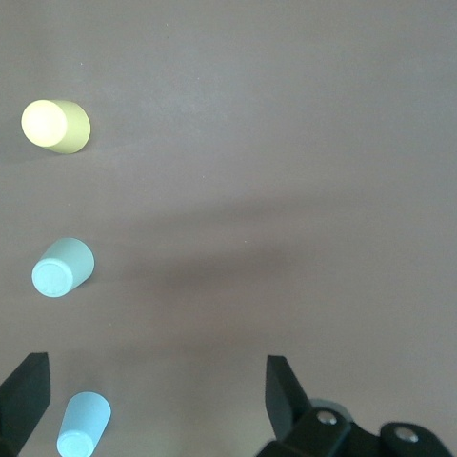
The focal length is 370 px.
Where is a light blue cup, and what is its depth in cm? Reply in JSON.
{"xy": [83, 427], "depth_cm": 55.1}
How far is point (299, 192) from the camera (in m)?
0.554
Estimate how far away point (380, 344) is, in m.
0.606
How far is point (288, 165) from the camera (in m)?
0.546
